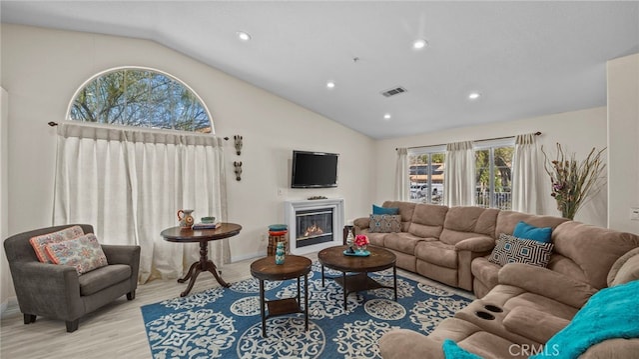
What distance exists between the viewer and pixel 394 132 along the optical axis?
5746mm

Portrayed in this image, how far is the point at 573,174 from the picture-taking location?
3467 mm

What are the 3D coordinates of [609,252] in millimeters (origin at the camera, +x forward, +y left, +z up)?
(1993, -2266, -570)

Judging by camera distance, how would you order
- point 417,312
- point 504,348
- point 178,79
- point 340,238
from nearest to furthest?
point 504,348
point 417,312
point 178,79
point 340,238

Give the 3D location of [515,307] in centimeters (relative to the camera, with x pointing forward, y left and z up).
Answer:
(181, -139, -91)

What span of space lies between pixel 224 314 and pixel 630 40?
4.66 m

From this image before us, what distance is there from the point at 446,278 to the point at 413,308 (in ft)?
2.61

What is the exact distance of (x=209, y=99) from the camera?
416 centimetres

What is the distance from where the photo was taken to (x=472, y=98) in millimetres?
3820

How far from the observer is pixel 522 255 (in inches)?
105

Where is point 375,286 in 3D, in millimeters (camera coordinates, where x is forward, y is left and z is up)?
(3008, -665, -1260)

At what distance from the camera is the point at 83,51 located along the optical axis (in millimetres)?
3254

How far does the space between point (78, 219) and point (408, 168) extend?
5.74 metres

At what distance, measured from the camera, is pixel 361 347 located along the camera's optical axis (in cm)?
212

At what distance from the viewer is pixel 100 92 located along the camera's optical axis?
3402mm

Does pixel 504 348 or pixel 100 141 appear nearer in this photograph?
pixel 504 348

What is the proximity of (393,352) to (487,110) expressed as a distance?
4163 millimetres

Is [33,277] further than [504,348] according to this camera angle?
Yes

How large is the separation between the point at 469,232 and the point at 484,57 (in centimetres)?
236

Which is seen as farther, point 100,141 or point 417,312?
point 100,141

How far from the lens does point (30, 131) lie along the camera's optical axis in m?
2.96

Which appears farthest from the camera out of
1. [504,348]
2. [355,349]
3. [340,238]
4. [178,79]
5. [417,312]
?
[340,238]

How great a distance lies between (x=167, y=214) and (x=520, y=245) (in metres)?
4.51
